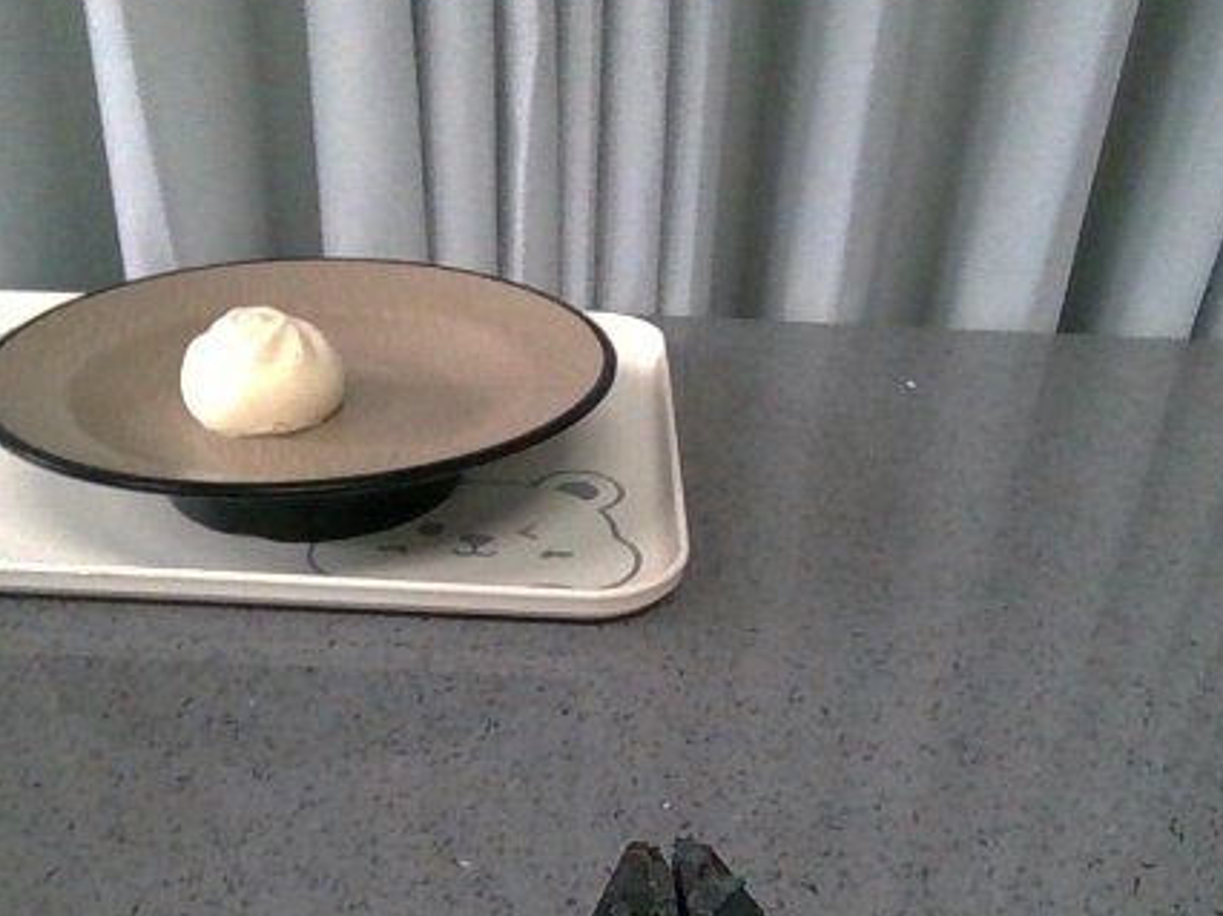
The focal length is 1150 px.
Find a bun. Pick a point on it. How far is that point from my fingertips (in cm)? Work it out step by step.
Where the fingertips would meet: at (639, 874), depth ≈ 10.0 cm
Bun: at (259, 371), depth ≈ 40.6 cm
Forward = object depth - fingertip depth = 40.6 - 10.0 = 30.6 cm
Right of the fingertips ≈ -11.1 cm
Down from the fingertips ≈ -11.0 cm
Total distance = sqrt(forward^2 + right^2 + down^2) = sqrt(30.6^2 + (-11.1)^2 + (-11.0)^2) = 34.4 cm
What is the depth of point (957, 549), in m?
0.416
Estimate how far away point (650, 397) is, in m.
0.515
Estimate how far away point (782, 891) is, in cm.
26.9
